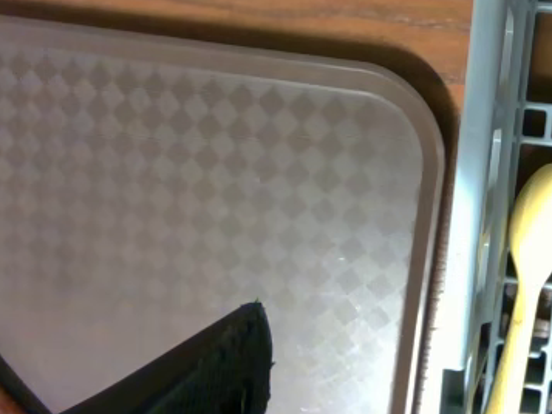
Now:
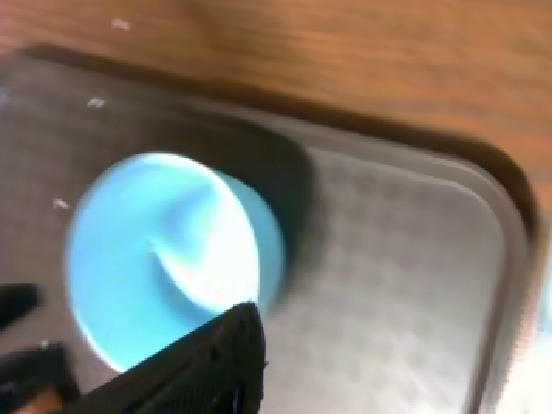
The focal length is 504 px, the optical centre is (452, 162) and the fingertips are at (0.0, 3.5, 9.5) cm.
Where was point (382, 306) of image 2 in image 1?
[309, 232]
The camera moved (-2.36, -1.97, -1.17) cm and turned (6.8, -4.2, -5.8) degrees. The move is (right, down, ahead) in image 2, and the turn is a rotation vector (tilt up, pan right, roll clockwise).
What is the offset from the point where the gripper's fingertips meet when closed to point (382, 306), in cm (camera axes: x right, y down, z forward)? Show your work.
In image 1: (309, 232)
Lens distortion: small
Without the rotation = (309, 232) rotated by (-6.8, 4.2, 5.8) degrees = (336, 279)
Disparity in x = 336 − 382 = -46 px
Pixels from centre = 336 − 452 = -116 px
Depth = (focal length × move right − pixels from centre × move ahead) ÷ disparity = (504 × (-2.36) − (-116) × (-1.17)) ÷ (-46) = (-1189.44 − 135.72) ÷ (-46) = -1325.16 ÷ (-46) = 28.8 cm
Right of the camera = (x − centre x) × depth ÷ focal length = (382 − 452) × 28.8 ÷ 504 = -4.0 cm
Down from the camera = (y − centre y) × depth ÷ focal length = (306 − 162) × 28.8 ÷ 504 = 8.2 cm
From the fingertips = (right, down, depth) − fingertips = (-4.0, 8.2, 28.8) − (0.0, 3.5, 9.5) = (-4.0, 4.7, 19.3) cm
Would the fingertips close on that exact spot? no
